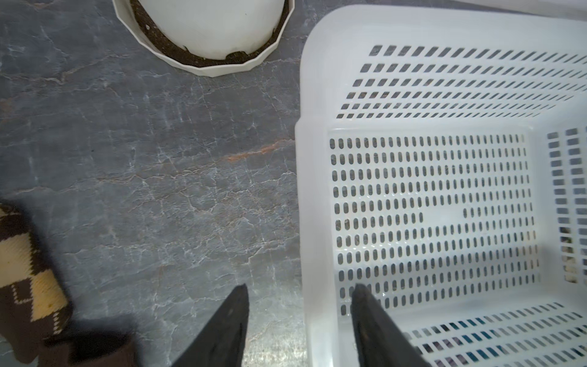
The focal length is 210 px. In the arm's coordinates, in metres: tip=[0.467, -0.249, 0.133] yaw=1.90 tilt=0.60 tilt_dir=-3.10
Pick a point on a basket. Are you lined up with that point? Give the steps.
Basket: at (441, 133)
Spot straight below the gripper: (274, 247)
Gap right in the picture ≈ 0.178 m
Gap up in the picture ≈ 0.113 m
Picture right, in the arm's axes = (cos(yaw), sin(yaw)) = (cos(1.90), sin(1.90)) = (-0.323, 0.946)
Picture up, in the arm's axes = (-sin(yaw), cos(yaw)) = (-0.946, -0.323)
Move = gap right × picture right + gap up × picture up = 0.178 × (-0.323, 0.946) + 0.113 × (-0.946, -0.323) = (-0.164, 0.132) m
Goal = tip + move = (0.467, -0.249) + (-0.164, 0.132) = (0.303, -0.117) m
Length of the move = √((-0.164)² + 0.132²) = 0.211 m
Lined up (within 0.02 m)? 0.211 ≥ 0.02, so no
